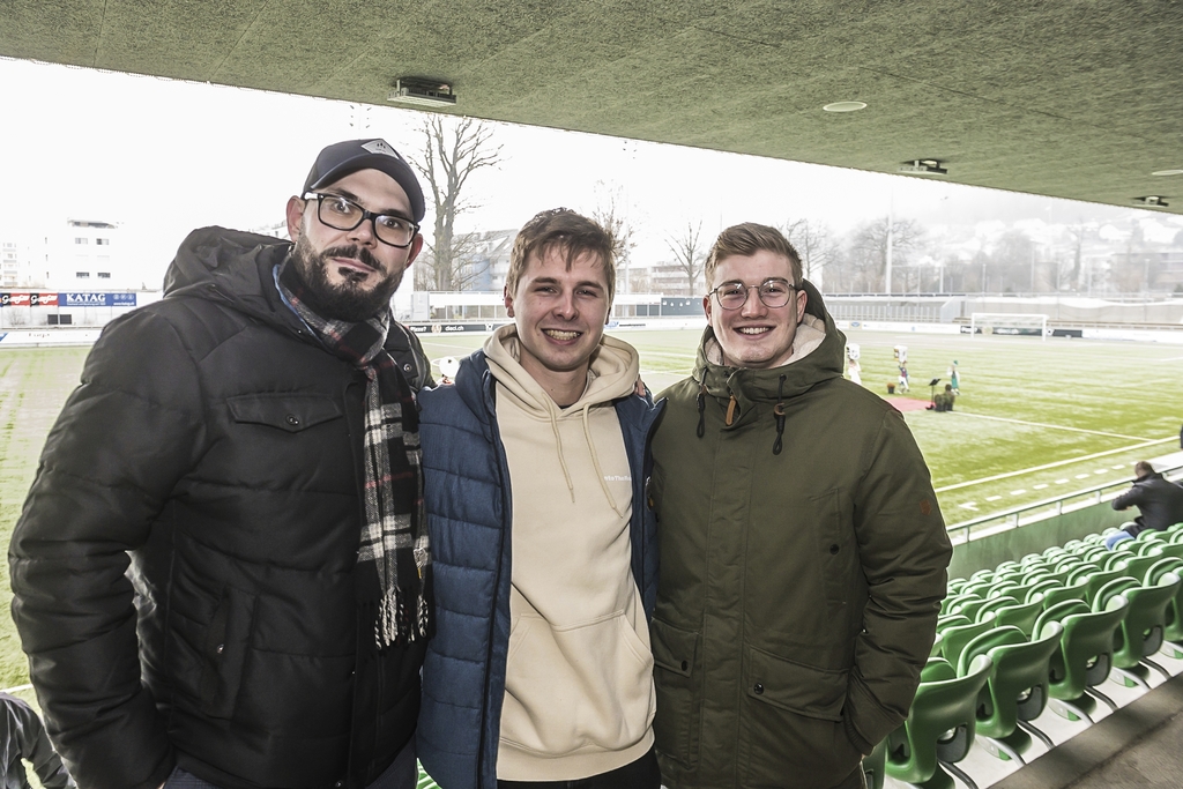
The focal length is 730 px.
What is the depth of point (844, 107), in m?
4.336
